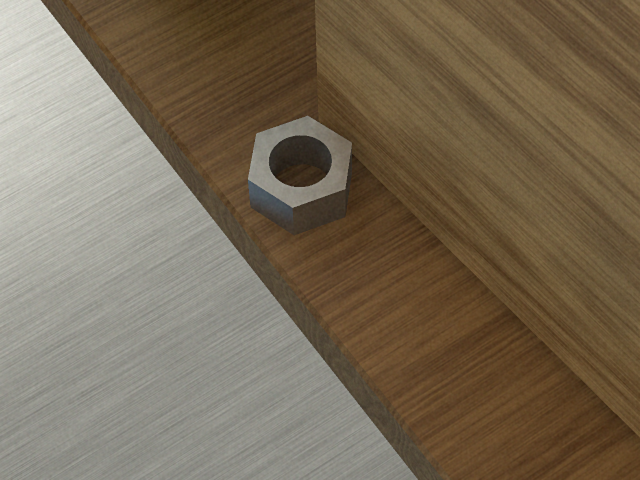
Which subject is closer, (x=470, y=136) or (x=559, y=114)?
(x=559, y=114)

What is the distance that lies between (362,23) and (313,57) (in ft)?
0.360

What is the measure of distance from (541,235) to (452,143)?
0.048m

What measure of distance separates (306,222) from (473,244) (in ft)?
0.227

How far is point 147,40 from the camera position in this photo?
0.748 meters

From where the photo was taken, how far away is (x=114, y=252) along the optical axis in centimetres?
151.1

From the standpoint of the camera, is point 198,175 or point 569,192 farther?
point 198,175

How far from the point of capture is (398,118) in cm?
65.5

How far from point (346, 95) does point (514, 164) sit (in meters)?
0.105

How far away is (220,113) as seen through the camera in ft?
2.385

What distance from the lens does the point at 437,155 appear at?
2.117 feet

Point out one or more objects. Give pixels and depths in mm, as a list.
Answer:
- nut [298,150]: 704 mm

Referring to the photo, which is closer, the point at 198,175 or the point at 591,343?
the point at 591,343

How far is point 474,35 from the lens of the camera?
569mm

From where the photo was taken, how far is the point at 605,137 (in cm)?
53.8

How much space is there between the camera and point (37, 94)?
5.261 feet

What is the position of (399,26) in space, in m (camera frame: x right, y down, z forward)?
(0.028, -0.075, 0.610)

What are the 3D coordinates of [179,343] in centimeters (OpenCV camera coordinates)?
(-11.8, 8.7, 146.3)
